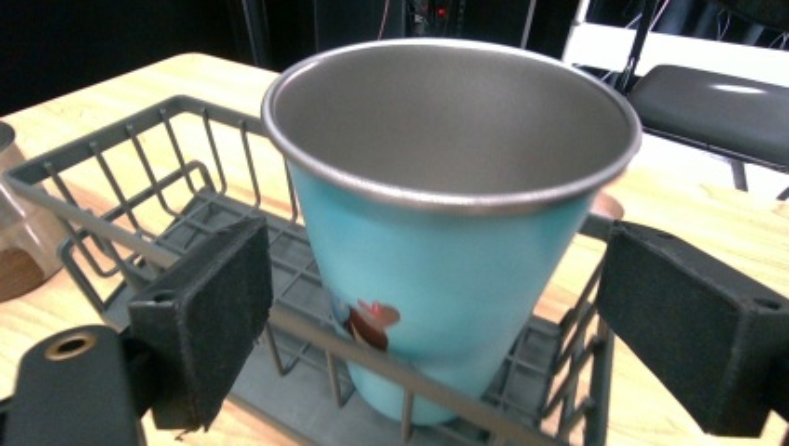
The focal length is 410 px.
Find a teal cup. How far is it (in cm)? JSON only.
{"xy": [453, 142], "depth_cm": 13.5}
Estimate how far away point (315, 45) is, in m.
1.47
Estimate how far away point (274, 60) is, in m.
1.52
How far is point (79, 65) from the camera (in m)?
1.05
